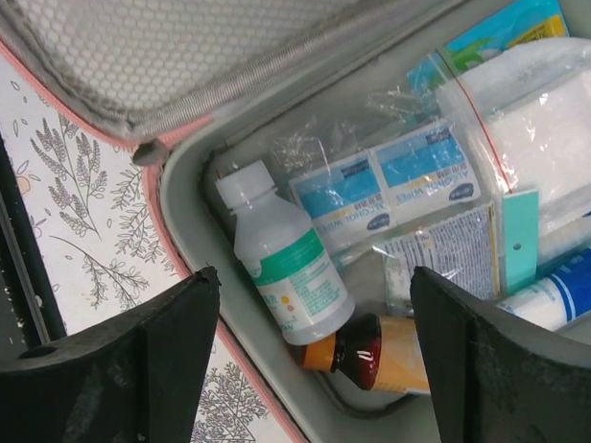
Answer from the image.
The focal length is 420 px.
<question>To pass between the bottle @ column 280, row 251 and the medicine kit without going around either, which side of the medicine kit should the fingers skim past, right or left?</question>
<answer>left</answer>
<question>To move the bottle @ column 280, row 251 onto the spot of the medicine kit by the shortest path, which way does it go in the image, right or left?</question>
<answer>right</answer>
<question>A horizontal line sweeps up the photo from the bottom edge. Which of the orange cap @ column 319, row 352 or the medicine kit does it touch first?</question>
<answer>the orange cap</answer>
